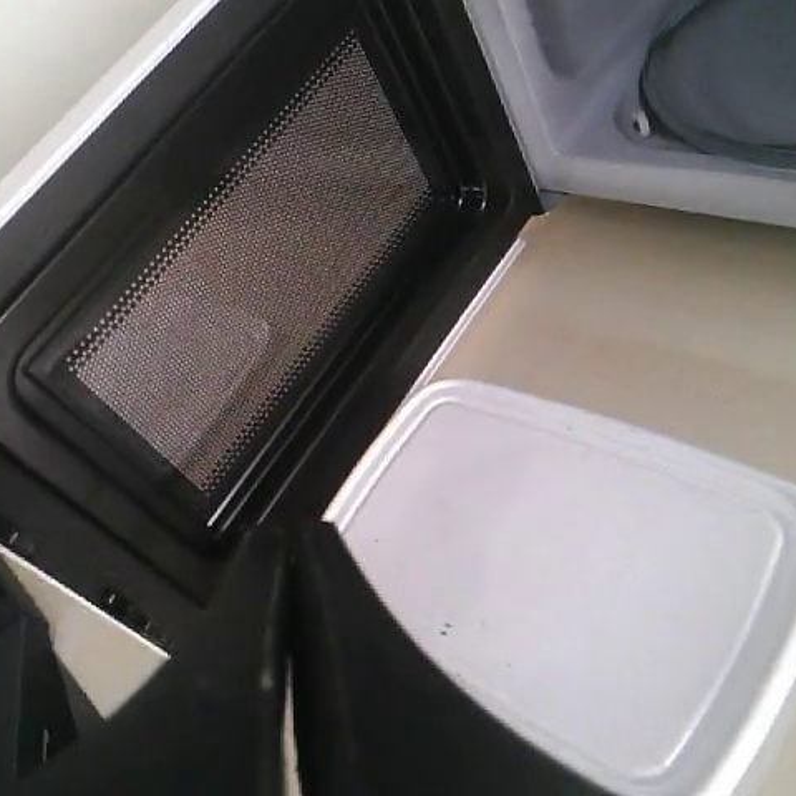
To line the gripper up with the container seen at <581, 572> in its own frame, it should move 13.5 cm right and 15.2 cm down.
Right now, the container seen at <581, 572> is 30.0 cm from the gripper tips.
